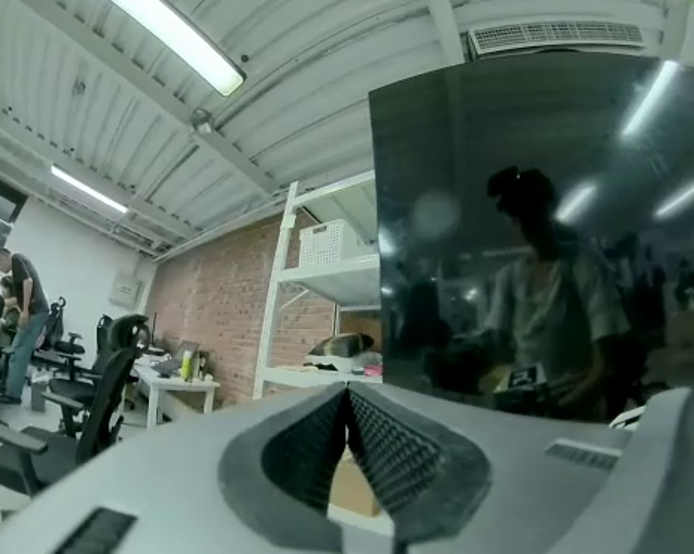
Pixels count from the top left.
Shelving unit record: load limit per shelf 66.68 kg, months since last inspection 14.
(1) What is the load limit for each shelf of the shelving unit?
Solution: 66.68 kg
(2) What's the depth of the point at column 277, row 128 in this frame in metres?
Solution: 1.72 m
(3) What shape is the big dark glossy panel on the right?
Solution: Roughly rectangular
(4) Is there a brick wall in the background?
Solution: Yes, there is a brick wall in the background.
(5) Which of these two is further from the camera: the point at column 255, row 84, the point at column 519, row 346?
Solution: the point at column 255, row 84
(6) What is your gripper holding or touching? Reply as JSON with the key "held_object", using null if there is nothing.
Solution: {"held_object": null}
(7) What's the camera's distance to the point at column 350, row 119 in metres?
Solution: 1.63 m
